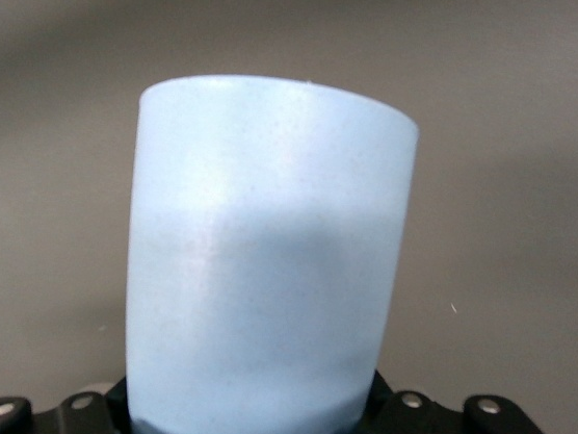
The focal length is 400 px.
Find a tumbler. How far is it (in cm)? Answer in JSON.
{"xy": [269, 267], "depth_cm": 8.2}
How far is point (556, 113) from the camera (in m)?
0.339
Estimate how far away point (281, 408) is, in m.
0.088
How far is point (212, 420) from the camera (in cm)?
8.7
